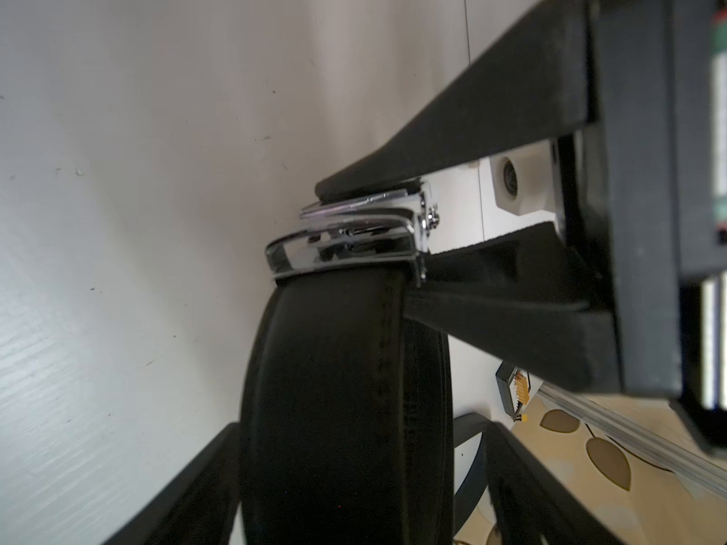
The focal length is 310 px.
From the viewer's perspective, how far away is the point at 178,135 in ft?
0.499

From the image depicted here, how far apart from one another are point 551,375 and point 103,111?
0.190m

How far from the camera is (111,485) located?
0.558 feet

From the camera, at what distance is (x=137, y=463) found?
0.580 ft

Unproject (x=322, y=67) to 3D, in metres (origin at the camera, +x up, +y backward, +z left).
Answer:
(0.123, -0.196, 0.026)

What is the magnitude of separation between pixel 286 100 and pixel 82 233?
125 mm

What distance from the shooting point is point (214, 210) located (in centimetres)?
17.2

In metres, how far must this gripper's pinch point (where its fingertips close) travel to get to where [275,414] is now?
0.033

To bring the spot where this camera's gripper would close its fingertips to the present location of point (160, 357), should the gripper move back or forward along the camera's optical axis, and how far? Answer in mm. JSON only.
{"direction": "forward", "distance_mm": 76}

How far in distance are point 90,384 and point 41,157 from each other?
0.101 m

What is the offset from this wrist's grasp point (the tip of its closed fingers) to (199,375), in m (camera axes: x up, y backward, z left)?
(-0.010, -0.094, 0.101)

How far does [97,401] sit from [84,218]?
88 millimetres

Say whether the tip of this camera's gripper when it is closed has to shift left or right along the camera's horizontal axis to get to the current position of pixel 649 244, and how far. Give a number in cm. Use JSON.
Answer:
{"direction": "right", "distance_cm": 4.8}

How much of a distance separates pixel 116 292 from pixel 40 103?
7.8cm

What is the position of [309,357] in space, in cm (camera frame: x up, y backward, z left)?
(-2.0, -7.9, 1.4)

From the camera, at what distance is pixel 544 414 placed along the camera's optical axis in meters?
0.680

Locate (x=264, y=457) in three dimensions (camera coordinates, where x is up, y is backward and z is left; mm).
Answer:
(-42, -75, 24)

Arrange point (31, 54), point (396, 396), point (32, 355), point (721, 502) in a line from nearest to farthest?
point (396, 396) < point (31, 54) < point (32, 355) < point (721, 502)

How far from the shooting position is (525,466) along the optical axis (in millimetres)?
76

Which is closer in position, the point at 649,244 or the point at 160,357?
the point at 649,244

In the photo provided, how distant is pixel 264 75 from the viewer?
0.173 meters

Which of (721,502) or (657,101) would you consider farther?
(721,502)

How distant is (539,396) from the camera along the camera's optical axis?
2.345 ft

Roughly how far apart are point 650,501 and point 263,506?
0.765 m

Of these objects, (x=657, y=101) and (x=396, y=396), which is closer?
(x=657, y=101)

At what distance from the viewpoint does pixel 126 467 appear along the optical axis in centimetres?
17.3

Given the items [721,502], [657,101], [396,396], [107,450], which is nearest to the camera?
[657,101]
